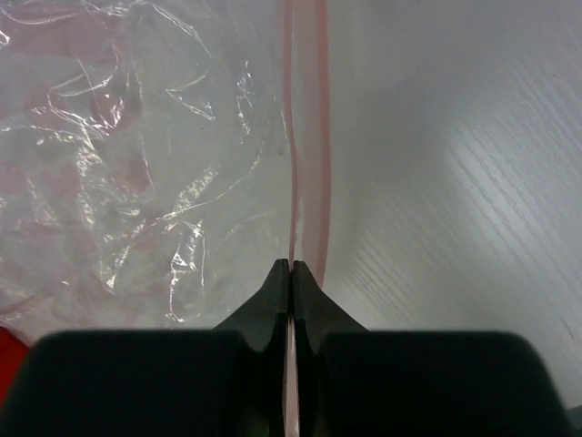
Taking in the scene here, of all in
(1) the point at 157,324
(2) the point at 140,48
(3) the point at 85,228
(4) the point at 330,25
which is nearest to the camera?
(4) the point at 330,25

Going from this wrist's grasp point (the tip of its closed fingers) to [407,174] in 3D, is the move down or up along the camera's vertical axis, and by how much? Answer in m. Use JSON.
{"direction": "up", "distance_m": 0.043}

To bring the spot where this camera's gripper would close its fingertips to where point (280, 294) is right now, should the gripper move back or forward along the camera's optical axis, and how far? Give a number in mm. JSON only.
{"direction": "back", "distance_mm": 44}

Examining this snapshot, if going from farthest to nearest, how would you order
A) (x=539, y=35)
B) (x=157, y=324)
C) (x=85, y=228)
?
(x=157, y=324), (x=85, y=228), (x=539, y=35)

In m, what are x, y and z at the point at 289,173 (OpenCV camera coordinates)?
(-0.003, -0.027, 0.197)

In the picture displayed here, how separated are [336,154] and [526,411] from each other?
16.3 centimetres

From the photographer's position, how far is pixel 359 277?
20.7 cm

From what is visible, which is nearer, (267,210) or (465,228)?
(465,228)

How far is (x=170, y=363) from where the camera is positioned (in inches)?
1.28

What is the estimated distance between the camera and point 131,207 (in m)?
0.234

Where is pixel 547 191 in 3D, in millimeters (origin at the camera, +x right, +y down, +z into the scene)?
(115, -14, 160)

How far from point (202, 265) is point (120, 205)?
0.221ft

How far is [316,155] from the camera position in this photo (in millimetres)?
188

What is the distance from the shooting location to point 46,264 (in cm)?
28.0

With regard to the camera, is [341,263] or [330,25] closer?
[330,25]

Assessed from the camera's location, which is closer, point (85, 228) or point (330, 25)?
point (330, 25)

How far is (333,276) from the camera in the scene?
0.695 feet

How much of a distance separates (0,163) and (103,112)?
10.2 cm

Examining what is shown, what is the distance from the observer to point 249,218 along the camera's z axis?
0.706ft

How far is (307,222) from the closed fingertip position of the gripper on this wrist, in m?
0.059

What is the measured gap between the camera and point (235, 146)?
200mm

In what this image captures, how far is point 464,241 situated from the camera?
18.0 cm

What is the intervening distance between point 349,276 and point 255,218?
65mm

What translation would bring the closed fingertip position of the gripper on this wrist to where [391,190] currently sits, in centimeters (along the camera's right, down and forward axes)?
(5.1, -3.6, 3.3)

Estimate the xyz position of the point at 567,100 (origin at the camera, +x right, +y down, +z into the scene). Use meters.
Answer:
(0.113, -0.051, 0.146)

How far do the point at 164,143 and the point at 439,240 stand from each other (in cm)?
16.4
